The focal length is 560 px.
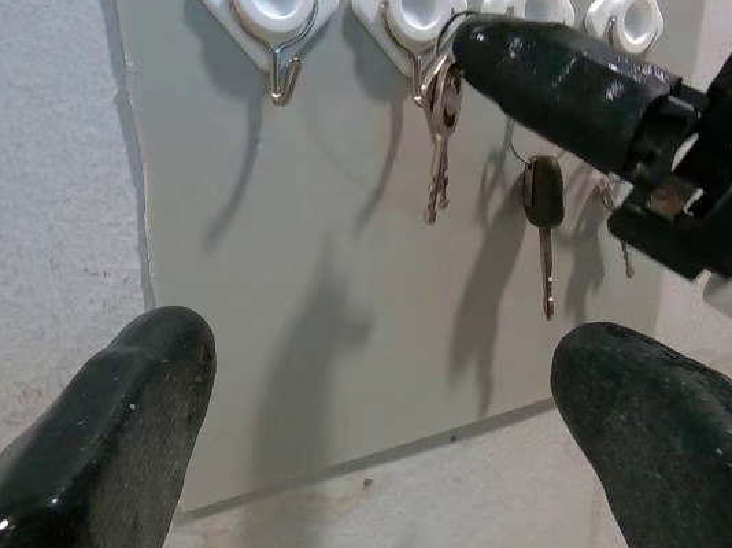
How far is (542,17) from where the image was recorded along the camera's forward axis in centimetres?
24.3

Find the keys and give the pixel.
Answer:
(439, 132)

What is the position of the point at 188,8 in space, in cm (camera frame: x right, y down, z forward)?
(-5.8, -8.7, 18.3)

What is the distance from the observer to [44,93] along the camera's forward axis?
171 mm

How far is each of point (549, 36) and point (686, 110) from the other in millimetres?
42

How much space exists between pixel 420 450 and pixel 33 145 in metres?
0.211

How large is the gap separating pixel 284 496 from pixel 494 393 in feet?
0.389

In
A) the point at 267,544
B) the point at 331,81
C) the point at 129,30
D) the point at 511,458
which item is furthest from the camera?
the point at 511,458

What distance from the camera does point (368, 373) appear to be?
0.249 metres

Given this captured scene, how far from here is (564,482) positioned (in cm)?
33.9

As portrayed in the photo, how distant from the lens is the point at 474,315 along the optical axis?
0.271 meters

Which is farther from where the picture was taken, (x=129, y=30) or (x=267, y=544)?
(x=267, y=544)

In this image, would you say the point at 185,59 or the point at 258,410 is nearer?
the point at 185,59

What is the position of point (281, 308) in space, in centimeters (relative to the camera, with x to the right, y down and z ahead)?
(-3.4, 1.4, 22.2)

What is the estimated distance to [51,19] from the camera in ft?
0.551

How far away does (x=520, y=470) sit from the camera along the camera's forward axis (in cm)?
31.7

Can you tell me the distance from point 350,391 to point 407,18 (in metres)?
0.154

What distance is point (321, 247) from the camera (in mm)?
224
